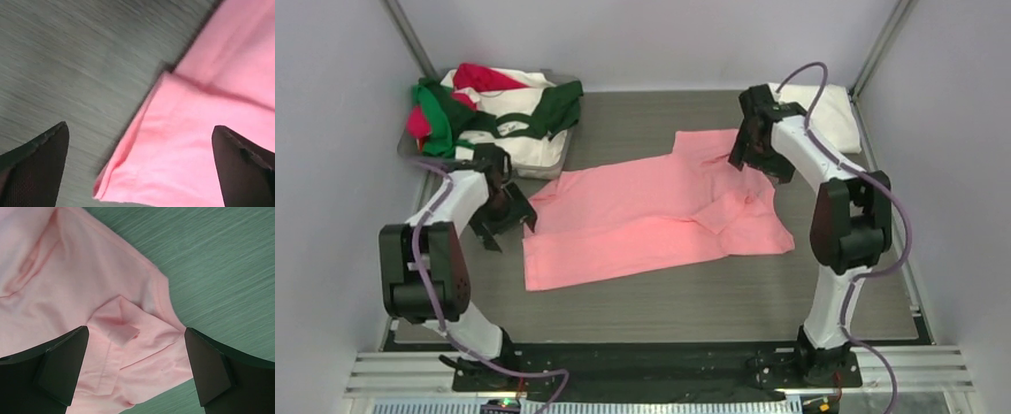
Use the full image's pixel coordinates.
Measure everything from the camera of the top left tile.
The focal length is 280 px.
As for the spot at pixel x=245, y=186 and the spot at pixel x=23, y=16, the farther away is the spot at pixel x=23, y=16.
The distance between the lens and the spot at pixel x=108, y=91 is 0.179 m.
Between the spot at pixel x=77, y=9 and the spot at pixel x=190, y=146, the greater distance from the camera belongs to the spot at pixel x=190, y=146.
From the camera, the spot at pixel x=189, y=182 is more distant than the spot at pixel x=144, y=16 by 0.101 m.
